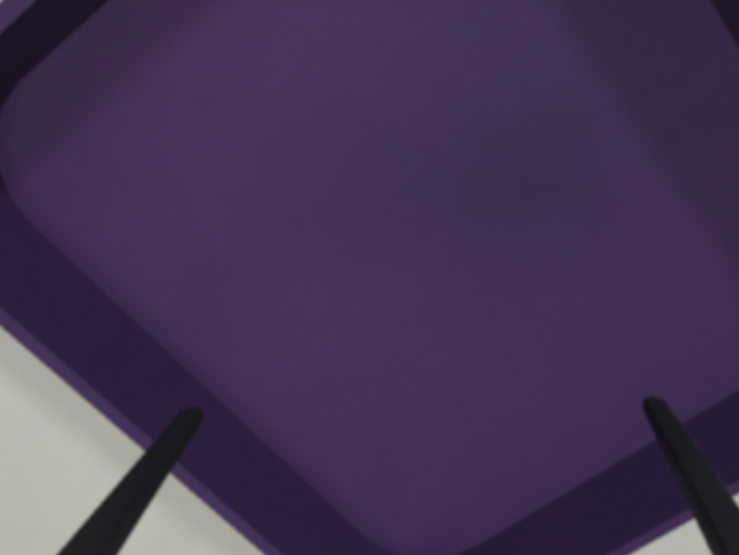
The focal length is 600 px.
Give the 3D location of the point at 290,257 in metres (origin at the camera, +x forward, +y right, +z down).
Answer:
(0.217, -0.026, -0.008)

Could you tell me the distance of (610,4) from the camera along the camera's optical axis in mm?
168

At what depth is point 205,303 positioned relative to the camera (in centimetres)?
22.9

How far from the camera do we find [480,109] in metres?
0.187

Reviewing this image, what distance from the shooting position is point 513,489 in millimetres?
252

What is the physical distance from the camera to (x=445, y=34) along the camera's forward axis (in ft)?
0.585

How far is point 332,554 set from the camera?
0.815 ft

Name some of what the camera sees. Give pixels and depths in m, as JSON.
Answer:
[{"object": "tray", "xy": [426, 166], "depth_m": 0.197}]

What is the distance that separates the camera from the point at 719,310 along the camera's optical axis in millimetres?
208

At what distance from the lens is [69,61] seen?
0.197 m
